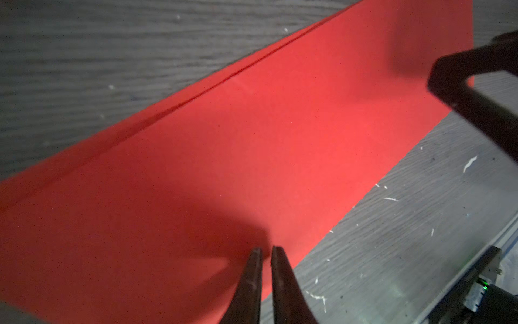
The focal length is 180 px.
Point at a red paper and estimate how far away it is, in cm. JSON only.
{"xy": [133, 222], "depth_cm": 6.7}
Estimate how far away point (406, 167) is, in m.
0.15
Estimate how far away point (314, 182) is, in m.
0.10
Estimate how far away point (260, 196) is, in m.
0.09
